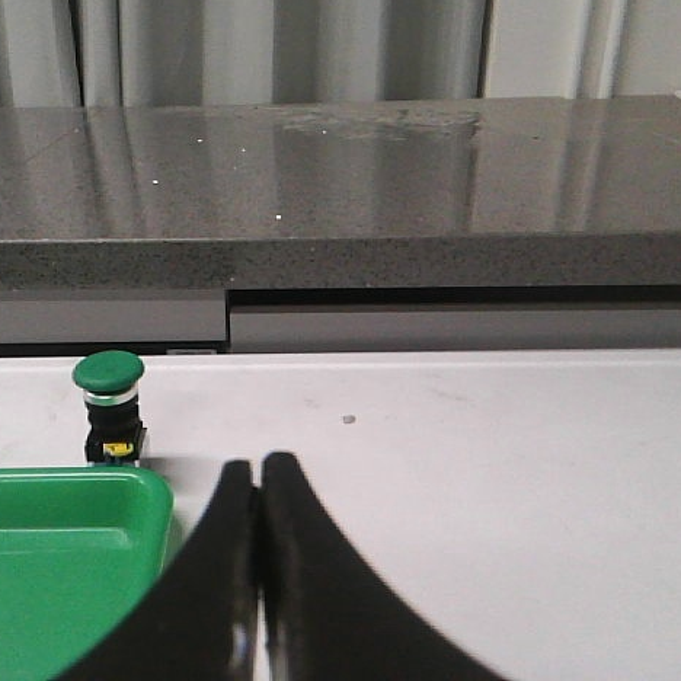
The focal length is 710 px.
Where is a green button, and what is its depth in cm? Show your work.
Location: (106, 371)
Opposite edges: (73, 372), (141, 372)
Size in the image = 141 - 73 = 68 px
True size ≈ 3.7 cm
Distance from the camera = focal length * true size / size in the image = 710 * 3.7 / 68 = 38.6 cm
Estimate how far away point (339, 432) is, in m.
0.466
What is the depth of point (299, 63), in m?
1.126
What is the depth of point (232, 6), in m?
1.088
